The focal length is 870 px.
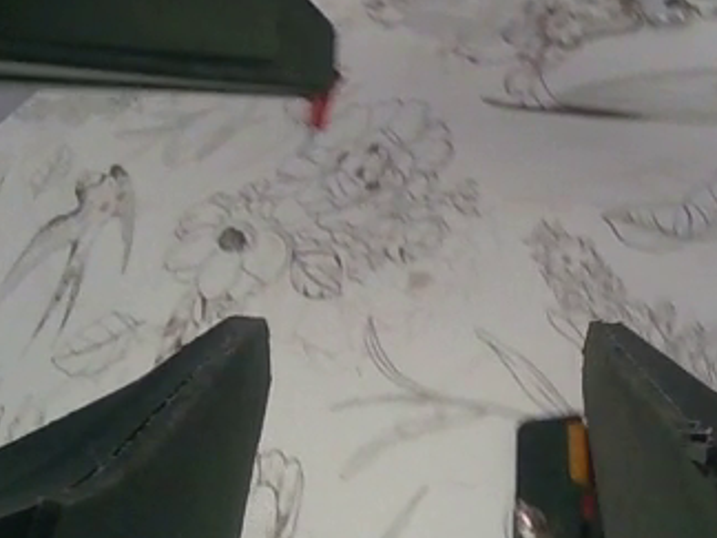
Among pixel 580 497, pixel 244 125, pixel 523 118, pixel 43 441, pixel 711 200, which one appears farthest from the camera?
pixel 244 125

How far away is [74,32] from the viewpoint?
0.16 meters

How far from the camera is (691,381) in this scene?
0.11m

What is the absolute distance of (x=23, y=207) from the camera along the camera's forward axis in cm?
62.2

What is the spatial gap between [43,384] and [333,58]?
37.6 centimetres

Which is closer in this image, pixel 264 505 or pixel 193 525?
pixel 193 525

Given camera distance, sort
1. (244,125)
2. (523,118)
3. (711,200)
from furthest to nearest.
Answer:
(244,125) → (523,118) → (711,200)

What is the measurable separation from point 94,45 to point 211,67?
2.1 cm

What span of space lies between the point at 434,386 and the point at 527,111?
161 mm

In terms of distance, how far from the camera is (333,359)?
40.5cm

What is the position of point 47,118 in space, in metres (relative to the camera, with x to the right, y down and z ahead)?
(-0.239, -0.117, 0.690)

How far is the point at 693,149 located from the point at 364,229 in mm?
167

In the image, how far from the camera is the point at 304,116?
53.3 cm

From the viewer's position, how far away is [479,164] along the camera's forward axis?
1.439 feet

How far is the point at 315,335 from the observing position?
419 mm

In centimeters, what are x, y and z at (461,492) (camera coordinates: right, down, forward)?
(4.0, 8.5, 33.4)

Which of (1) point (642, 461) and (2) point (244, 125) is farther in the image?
(2) point (244, 125)

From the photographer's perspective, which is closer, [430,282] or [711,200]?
[711,200]

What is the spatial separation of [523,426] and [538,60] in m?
0.22

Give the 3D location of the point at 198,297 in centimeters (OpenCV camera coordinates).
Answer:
(-8.5, 1.5, 47.6)

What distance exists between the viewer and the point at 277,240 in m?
0.47

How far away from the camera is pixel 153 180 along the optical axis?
56.7cm

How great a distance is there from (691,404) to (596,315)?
0.845ft
